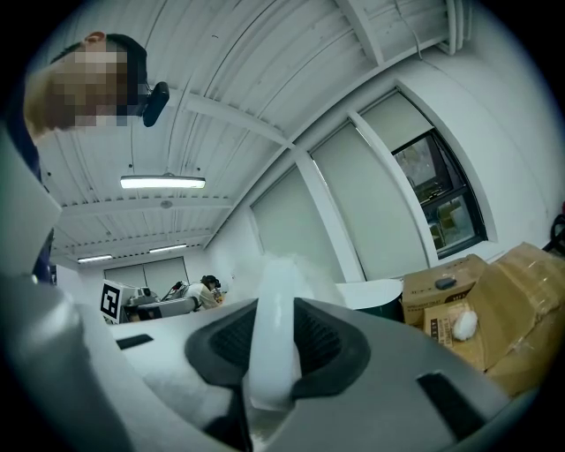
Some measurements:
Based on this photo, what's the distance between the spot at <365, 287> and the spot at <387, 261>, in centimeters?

41.1 cm

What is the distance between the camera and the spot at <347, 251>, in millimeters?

1560 mm

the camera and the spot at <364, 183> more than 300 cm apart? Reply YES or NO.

NO

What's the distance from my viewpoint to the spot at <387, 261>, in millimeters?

1345 mm

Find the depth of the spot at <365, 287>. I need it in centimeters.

130.8 cm

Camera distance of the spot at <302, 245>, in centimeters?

216.6 cm

